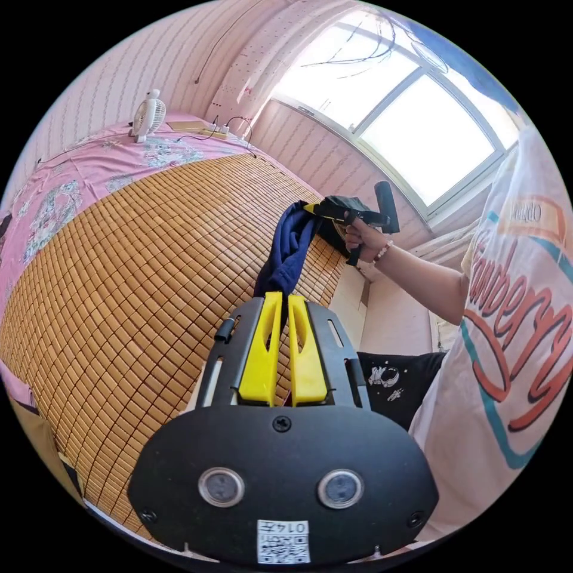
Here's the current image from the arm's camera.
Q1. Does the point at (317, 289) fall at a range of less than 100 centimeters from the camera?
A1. yes

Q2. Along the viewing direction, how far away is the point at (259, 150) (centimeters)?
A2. It's 80.8 centimeters away.

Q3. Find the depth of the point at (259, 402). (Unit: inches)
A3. Roughly 2.3 inches.

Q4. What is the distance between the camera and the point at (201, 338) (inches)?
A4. The point at (201, 338) sits about 11.7 inches away.

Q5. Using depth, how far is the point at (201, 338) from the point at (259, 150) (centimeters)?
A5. They're about 108.2 centimeters apart.

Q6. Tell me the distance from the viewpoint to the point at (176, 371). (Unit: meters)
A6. It's roughly 0.249 meters from the lens.

